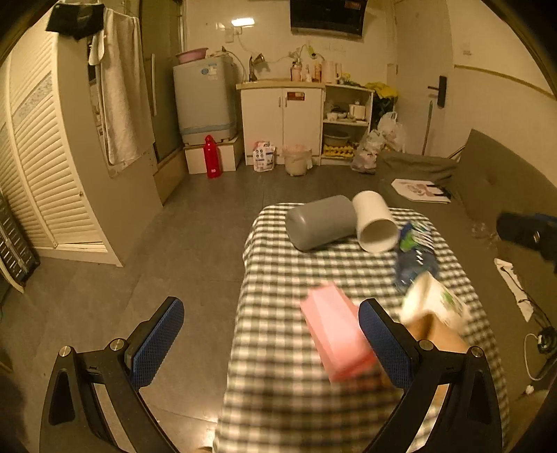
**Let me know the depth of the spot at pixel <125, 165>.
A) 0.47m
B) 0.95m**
B)

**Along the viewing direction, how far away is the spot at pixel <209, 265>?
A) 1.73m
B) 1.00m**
B)

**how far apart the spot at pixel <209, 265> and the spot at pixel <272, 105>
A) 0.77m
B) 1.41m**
B)

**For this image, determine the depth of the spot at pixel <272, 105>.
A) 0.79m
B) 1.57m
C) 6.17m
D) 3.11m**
B)

